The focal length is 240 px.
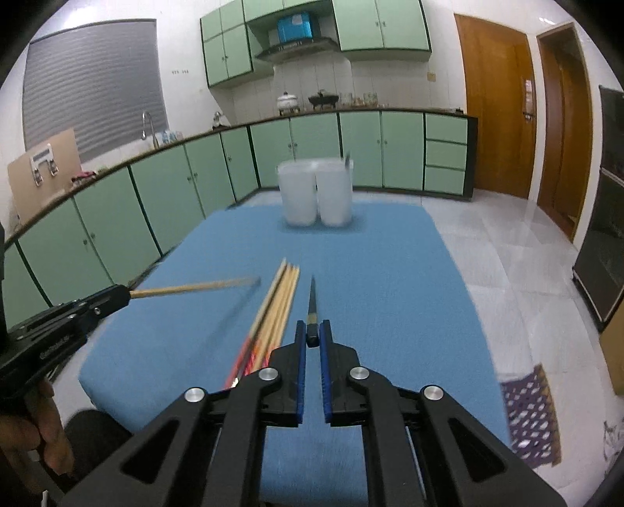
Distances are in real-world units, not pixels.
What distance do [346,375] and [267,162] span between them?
8.292 ft

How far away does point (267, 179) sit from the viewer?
2427 mm

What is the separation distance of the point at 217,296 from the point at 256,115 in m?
2.948

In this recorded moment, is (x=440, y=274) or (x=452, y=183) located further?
(x=452, y=183)

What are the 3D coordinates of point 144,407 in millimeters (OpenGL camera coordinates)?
(-198, -168, -192)

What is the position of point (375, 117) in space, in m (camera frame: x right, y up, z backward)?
(0.529, 1.241, -1.686)

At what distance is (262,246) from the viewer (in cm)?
45.7

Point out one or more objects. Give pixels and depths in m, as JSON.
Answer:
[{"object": "chopsticks", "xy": [272, 307], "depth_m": 0.313}]

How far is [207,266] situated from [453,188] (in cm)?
209.5

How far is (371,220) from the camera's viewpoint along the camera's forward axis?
1.608 ft

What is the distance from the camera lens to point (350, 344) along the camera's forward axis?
25.6 centimetres

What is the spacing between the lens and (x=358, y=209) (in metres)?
0.546

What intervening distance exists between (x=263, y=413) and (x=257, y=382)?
0.012 meters

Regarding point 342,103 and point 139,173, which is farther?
point 342,103

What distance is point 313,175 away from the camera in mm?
434

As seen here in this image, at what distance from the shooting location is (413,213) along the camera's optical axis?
0.505 metres

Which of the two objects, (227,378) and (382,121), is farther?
(382,121)

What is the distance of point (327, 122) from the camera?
6.086 ft
